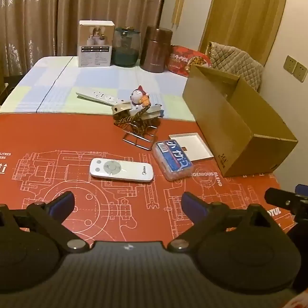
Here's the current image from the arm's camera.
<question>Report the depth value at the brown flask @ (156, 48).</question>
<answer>61.8 centimetres</answer>
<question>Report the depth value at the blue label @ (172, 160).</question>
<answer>33.6 centimetres</answer>
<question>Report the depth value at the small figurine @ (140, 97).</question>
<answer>47.2 centimetres</answer>
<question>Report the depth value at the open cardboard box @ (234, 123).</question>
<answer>31.8 centimetres</answer>
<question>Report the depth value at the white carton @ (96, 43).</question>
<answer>58.2 centimetres</answer>
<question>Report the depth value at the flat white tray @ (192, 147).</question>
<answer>41.4 centimetres</answer>
